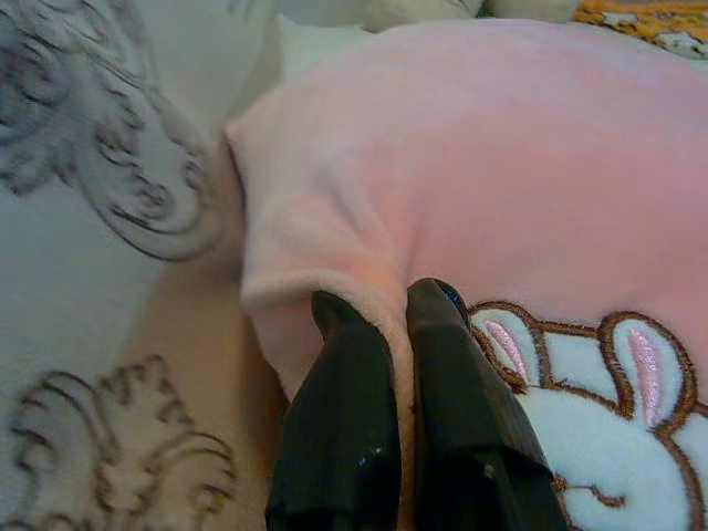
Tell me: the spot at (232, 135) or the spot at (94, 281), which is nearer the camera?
the spot at (94, 281)
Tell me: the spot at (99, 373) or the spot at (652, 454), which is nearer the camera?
the spot at (652, 454)
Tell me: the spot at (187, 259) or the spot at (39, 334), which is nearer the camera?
the spot at (39, 334)
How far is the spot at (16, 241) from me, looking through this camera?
12.7 centimeters
